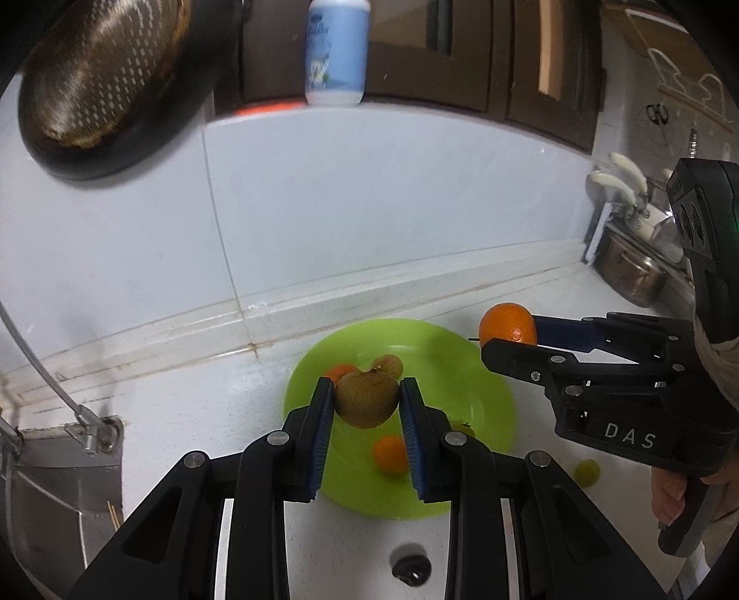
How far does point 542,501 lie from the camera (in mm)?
46

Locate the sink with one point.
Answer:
(42,485)

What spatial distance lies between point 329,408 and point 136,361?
306 millimetres

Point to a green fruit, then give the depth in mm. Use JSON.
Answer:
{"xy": [587, 471], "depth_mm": 176}

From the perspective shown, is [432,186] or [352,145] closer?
[352,145]

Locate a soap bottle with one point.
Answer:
(337,51)

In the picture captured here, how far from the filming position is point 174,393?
0.257 meters

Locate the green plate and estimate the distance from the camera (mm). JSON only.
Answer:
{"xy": [467, 365], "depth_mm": 287}

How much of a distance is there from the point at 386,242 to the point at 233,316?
0.194 meters

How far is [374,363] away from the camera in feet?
0.934

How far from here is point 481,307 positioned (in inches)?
15.26

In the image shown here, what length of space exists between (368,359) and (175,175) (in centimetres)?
26.4

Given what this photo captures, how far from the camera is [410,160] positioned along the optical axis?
0.264 metres

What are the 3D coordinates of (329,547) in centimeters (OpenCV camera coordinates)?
(-2.8, 17.9, 16.1)

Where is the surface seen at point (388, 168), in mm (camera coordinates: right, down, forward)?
(23, -147, 263)

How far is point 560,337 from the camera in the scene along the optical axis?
141 mm

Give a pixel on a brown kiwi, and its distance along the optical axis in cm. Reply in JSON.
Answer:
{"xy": [366, 399], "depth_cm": 10.2}

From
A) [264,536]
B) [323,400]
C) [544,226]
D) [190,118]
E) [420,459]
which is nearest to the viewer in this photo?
[264,536]

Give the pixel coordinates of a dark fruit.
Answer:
[411, 566]

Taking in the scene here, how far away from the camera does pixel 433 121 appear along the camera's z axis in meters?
0.242

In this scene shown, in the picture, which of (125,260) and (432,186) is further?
(432,186)

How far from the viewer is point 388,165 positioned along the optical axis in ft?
0.849

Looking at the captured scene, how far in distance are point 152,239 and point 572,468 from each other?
0.466 metres
